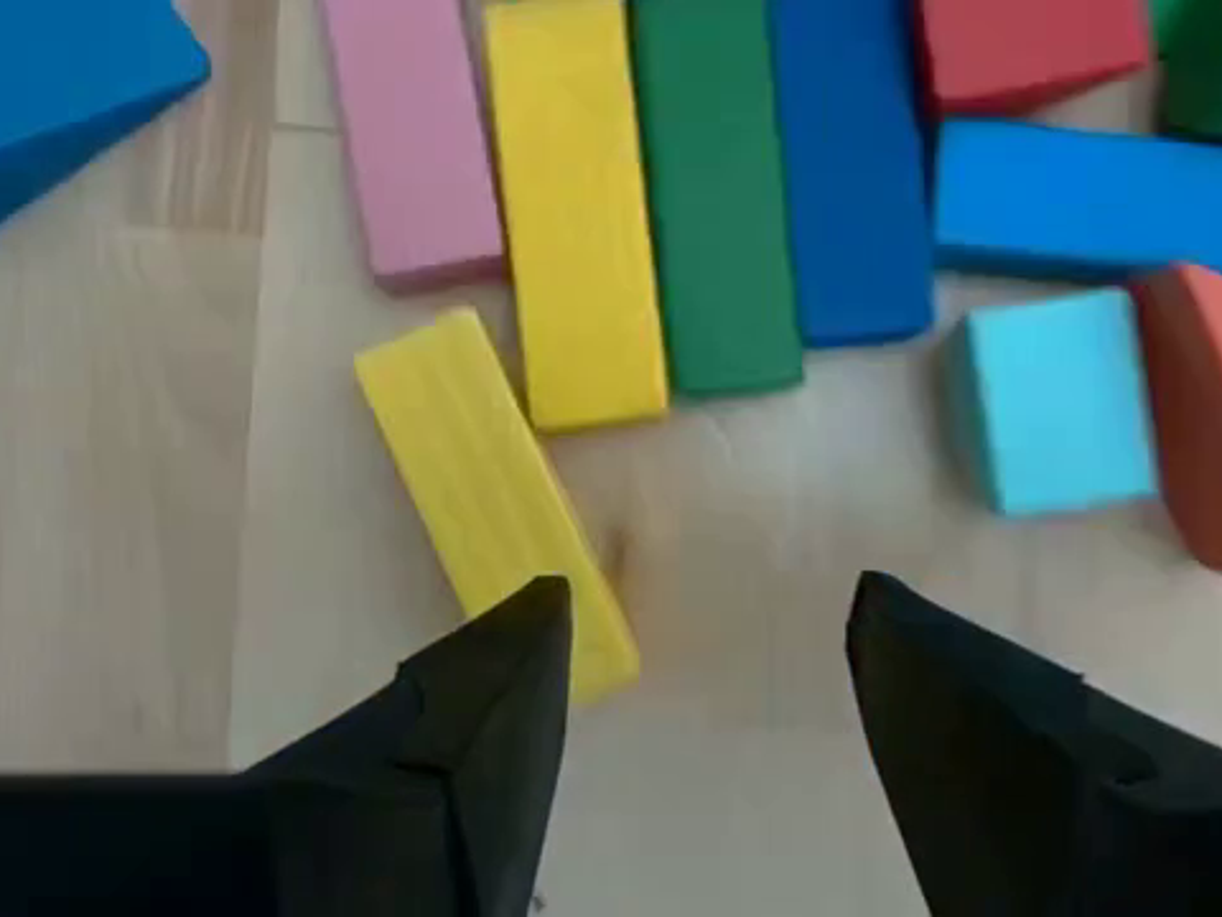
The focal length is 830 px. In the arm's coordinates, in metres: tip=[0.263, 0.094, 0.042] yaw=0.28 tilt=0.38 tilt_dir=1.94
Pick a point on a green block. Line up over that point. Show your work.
Green block: pixel (703, 85)
Where the gripper would land: (707, 563)
Gap right in the picture ≈ -0.001 m
Gap up in the picture ≈ 0.088 m
Picture right, in the arm's axes = (cos(yaw), sin(yaw)) = (cos(0.28), sin(0.28)) = (0.961, 0.276)
Picture up, in the arm's axes = (-sin(yaw), cos(yaw)) = (-0.276, 0.961)
Move = gap right × picture right + gap up × picture up = -0.001 × (0.961, 0.276) + 0.088 × (-0.276, 0.961) = (-0.025, 0.084) m
New position = tip + move = (0.263, 0.094) + (-0.025, 0.084) = (0.238, 0.178) m
Length of the move = √((-0.025)² + 0.084²) = 0.088 m
Lined up to begin with (within 0.02 m)? 0.088 ≥ 0.02, so no
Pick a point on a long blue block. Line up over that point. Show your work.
Long blue block: pixel (1073, 205)
Where the gripper would land: (707, 563)
Gap right in the picture ≈ 0.065 m
Gap up in the picture ≈ 0.066 m
Picture right, in the arm's axes = (cos(yaw), sin(yaw)) = (cos(0.28), sin(0.28)) = (0.961, 0.276)
Picture up, in the arm's axes = (-sin(yaw), cos(yaw)) = (-0.276, 0.961)
Move = gap right × picture right + gap up × picture up = 0.065 × (0.961, 0.276) + 0.066 × (-0.276, 0.961) = (0.044, 0.081) m
New position = tip + move = (0.263, 0.094) + (0.044, 0.081) = (0.307, 0.175) m
Length of the move = √(0.044² + 0.081²) = 0.092 m
Lined up to begin with (within 0.02 m)? 0.092 ≥ 0.02, so no
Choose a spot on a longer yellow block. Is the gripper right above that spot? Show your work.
Longer yellow block: pixel (467, 449)
Where the gripper would land: (707, 563)
Gap right in the picture ≈ -0.043 m
Gap up in the picture ≈ 0.022 m
Picture right, in the arm's axes = (cos(yaw), sin(yaw)) = (cos(0.28), sin(0.28)) = (0.961, 0.276)
Picture up, in the arm's axes = (-sin(yaw), cos(yaw)) = (-0.276, 0.961)
Move = gap right × picture right + gap up × picture up = -0.043 × (0.961, 0.276) + 0.022 × (-0.276, 0.961) = (-0.047, 0.009) m
New position = tip + move = (0.263, 0.094) + (-0.047, 0.009) = (0.216, 0.103) m
Length of the move = √((-0.047)² + 0.009²) = 0.048 m
Lined up (within 0.02 m)? 0.048 ≥ 0.02, so no
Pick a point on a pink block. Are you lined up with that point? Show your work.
Pink block: pixel (411, 105)
Where the gripper would land: (707, 563)
Gap right in the picture ≈ -0.054 m
Gap up in the picture ≈ 0.084 m
Picture right, in the arm's axes = (cos(yaw), sin(yaw)) = (cos(0.28), sin(0.28)) = (0.961, 0.276)
Picture up, in the arm's axes = (-sin(yaw), cos(yaw)) = (-0.276, 0.961)
Move = gap right × picture right + gap up × picture up = -0.054 × (0.961, 0.276) + 0.084 × (-0.276, 0.961) = (-0.075, 0.066) m
New position = tip + move = (0.263, 0.094) + (-0.075, 0.066) = (0.188, 0.160) m
Length of the move = √((-0.075)² + 0.066²) = 0.100 m
Lined up (within 0.02 m)? 0.100 ≥ 0.02, so no
